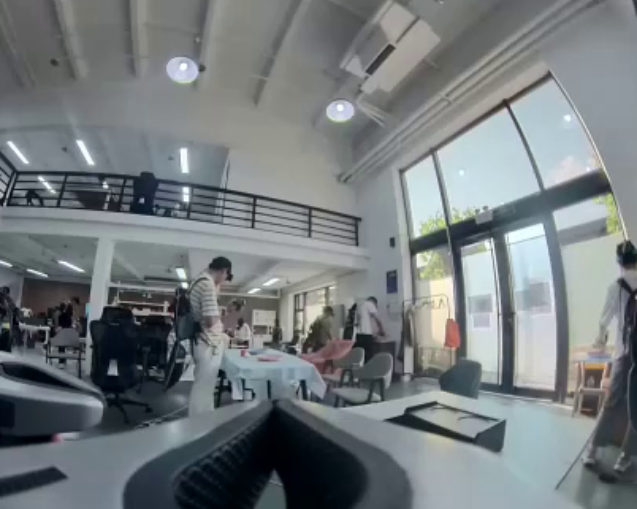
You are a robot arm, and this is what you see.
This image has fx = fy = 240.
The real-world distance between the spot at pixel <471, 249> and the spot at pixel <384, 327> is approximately 2.23 metres.
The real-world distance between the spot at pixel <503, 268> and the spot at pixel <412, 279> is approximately 1.78 metres.
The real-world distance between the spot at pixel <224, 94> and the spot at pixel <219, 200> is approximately 2.97 metres.
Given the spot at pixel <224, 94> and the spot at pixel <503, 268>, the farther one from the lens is the spot at pixel <224, 94>.
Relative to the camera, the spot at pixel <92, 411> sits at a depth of 0.10 metres.
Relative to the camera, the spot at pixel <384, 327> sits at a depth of 4.79 metres.
